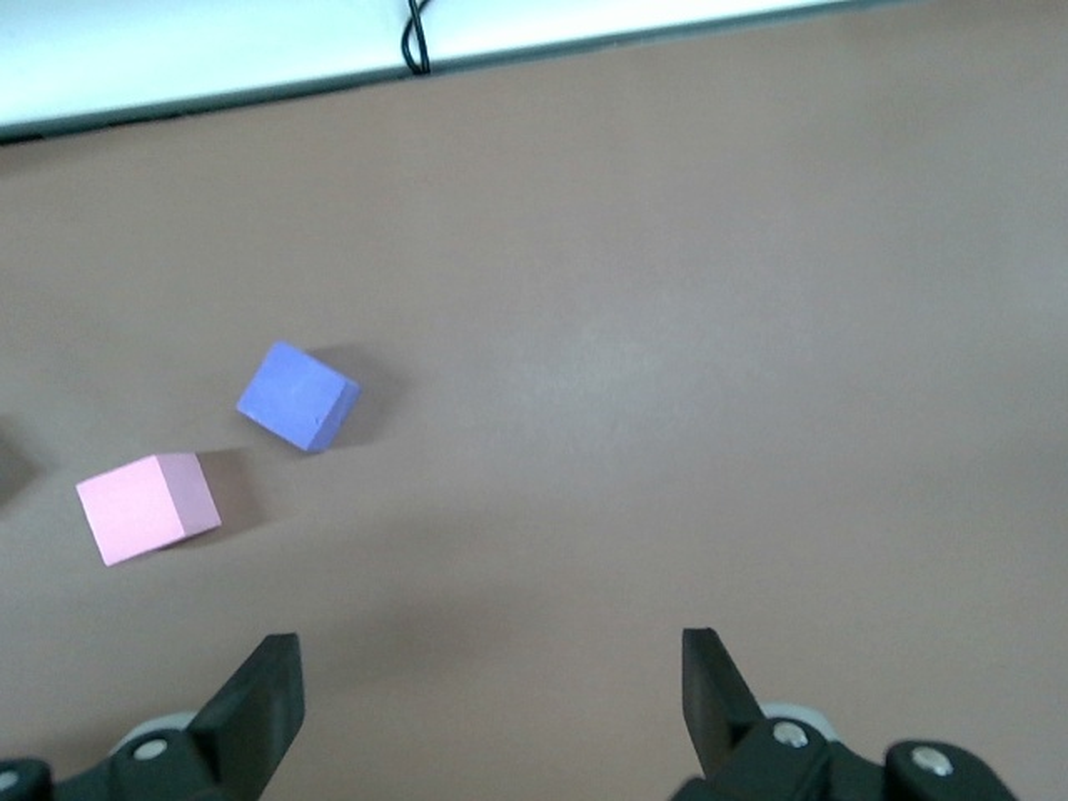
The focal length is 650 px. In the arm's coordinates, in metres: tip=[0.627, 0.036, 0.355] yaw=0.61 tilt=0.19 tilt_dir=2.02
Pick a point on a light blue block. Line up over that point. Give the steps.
Light blue block: at (297, 396)
Where the gripper would land: (508, 510)
Offset right in the image ~ -0.149 m
Offset up in the image ~ 0.089 m
Image right, in the arm's axes = (cos(yaw), sin(yaw)) = (cos(0.61), sin(0.61)) = (0.820, 0.573)
Image up, in the arm's axes = (-sin(yaw), cos(yaw)) = (-0.573, 0.820)
Move = offset right * image right + offset up * image up = -0.149 * (0.820, 0.573) + 0.089 * (-0.573, 0.820) = (-0.173, -0.012) m
New position = tip + move = (0.627, 0.036) + (-0.173, -0.012) = (0.454, 0.024) m
Length of the move = sqrt((-0.173)**2 + (-0.012)**2) = 0.173 m
Lined up already (within 0.02 m)? 0.173 >= 0.02, so no
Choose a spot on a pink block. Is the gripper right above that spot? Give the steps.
Pink block: at (154, 501)
Where the gripper would land: (508, 510)
Offset right in the image ~ -0.247 m
Offset up in the image ~ 0.017 m
Image right, in the arm's axes = (cos(yaw), sin(yaw)) = (cos(0.61), sin(0.61)) = (0.820, 0.573)
Image up, in the arm's axes = (-sin(yaw), cos(yaw)) = (-0.573, 0.820)
Move = offset right * image right + offset up * image up = -0.247 * (0.820, 0.573) + 0.017 * (-0.573, 0.820) = (-0.212, -0.128) m
New position = tip + move = (0.627, 0.036) + (-0.212, -0.128) = (0.415, -0.092) m
Length of the move = sqrt((-0.212)**2 + (-0.128)**2) = 0.248 m
Lined up (within 0.02 m)? 0.248 >= 0.02, so no
